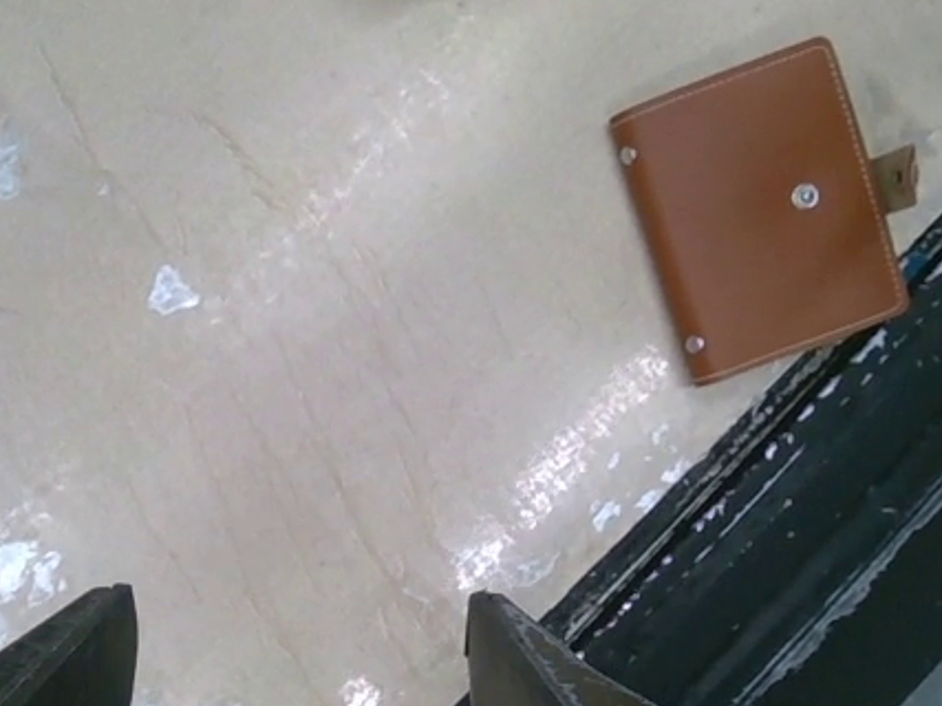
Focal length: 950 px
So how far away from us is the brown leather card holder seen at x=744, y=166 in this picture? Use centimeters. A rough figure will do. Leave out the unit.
34
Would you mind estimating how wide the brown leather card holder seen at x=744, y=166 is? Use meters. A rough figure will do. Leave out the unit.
0.10
